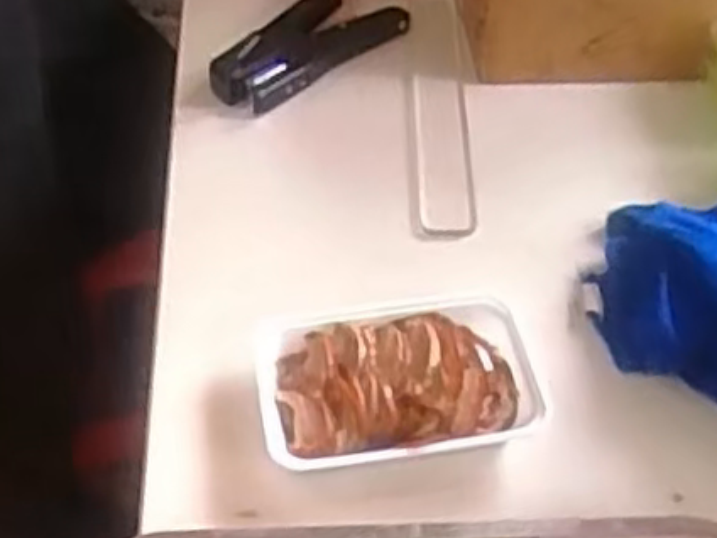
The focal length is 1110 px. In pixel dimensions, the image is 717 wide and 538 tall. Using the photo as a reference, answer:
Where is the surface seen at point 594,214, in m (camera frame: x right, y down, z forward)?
(0.166, -0.038, 0.784)

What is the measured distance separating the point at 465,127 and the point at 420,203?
0.099m

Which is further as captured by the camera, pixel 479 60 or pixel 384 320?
pixel 479 60

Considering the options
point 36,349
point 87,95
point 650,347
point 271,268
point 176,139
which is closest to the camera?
point 650,347

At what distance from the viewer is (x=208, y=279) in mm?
756

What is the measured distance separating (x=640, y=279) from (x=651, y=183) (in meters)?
0.148

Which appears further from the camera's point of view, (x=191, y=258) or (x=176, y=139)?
(x=176, y=139)

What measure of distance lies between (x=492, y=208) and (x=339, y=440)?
0.781 ft

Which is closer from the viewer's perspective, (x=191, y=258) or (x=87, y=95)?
(x=191, y=258)

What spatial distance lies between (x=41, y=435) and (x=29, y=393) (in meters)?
0.062

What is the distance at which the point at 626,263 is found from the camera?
717 mm

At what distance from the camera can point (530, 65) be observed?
0.880 meters

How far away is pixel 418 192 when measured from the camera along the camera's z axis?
78.9 centimetres

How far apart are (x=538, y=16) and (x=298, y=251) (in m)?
0.265

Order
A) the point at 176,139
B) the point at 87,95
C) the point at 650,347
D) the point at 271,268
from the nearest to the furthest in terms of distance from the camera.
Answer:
1. the point at 650,347
2. the point at 271,268
3. the point at 176,139
4. the point at 87,95

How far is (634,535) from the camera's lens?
56.0 centimetres

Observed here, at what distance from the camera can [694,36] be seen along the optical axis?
2.822 ft

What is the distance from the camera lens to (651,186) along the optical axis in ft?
2.659

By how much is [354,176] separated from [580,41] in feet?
0.704

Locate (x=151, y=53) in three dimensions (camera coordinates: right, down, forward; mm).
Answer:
(-195, -202, 1062)

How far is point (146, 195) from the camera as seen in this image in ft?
3.801

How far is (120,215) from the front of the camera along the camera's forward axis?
115.7 cm

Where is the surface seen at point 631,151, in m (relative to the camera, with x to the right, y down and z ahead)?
(0.203, -0.087, 0.830)
